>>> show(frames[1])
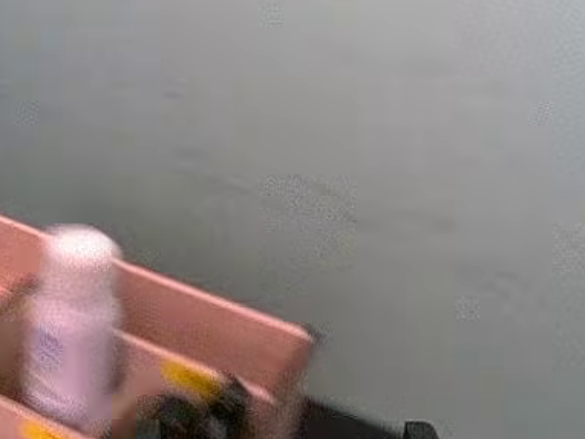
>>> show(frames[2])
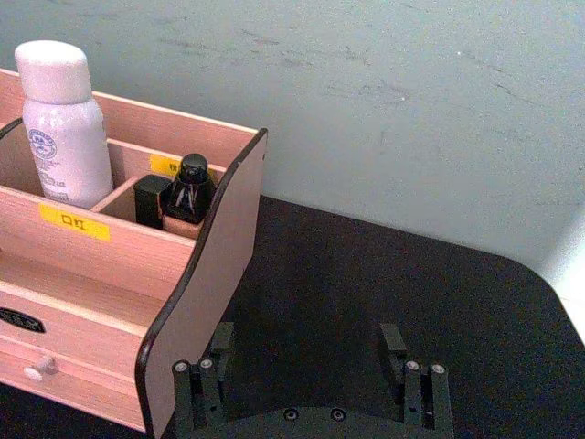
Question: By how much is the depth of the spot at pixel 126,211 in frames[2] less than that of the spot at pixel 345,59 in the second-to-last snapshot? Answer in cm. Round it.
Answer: 15 cm

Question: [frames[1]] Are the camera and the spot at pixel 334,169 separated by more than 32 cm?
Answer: Yes

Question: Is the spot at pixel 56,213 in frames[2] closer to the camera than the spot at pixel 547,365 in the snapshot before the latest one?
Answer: Yes

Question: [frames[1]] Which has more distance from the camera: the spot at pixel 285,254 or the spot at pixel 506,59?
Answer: The spot at pixel 285,254

